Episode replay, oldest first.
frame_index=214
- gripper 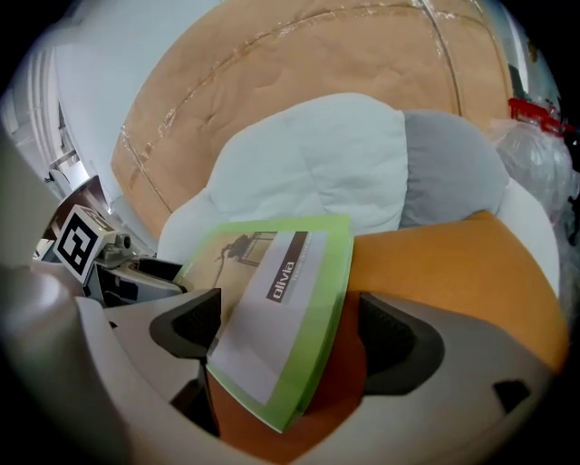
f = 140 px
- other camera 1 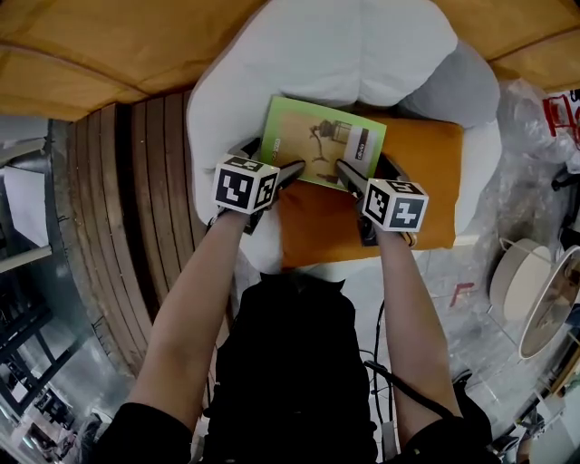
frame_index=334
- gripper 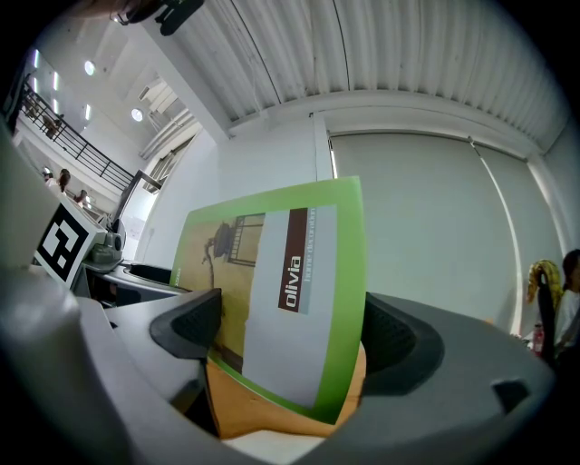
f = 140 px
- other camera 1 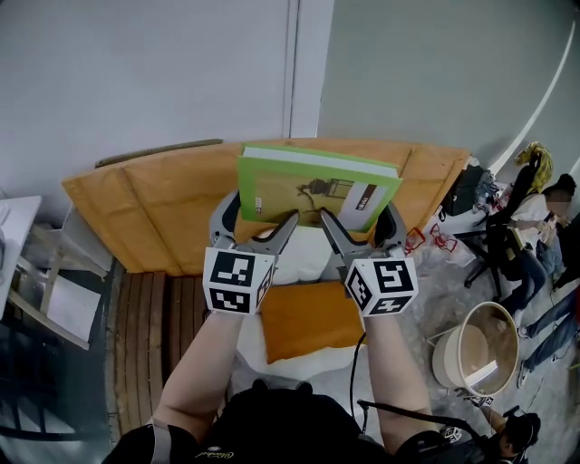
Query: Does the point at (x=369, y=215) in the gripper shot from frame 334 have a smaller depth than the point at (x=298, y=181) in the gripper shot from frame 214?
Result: No
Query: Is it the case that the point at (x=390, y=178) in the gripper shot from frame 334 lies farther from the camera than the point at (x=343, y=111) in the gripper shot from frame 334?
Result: No
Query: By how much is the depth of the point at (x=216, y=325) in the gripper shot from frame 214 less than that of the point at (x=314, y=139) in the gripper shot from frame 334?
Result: 33 inches
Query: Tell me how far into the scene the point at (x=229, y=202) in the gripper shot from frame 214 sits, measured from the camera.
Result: 10 inches
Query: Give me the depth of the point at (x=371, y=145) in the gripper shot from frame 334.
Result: 37 inches
